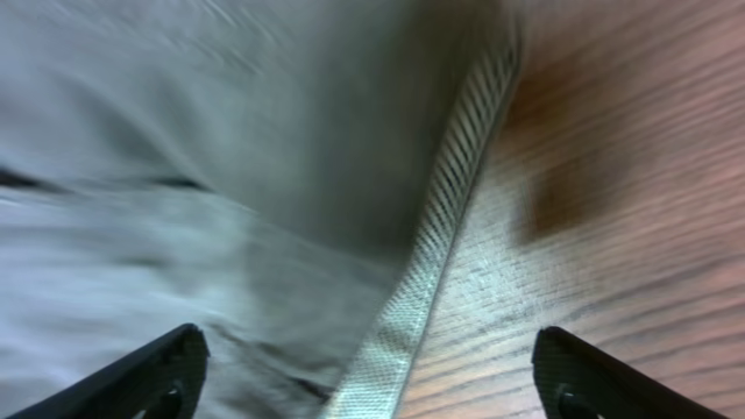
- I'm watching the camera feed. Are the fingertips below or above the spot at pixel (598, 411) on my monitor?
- Above.
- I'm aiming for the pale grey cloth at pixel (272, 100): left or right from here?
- Left.
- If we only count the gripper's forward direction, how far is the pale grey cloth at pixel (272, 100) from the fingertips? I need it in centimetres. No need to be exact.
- Roughly 4 centimeters.
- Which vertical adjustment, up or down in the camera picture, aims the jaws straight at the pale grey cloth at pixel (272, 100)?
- Up.
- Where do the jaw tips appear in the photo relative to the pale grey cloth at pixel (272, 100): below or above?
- Below.
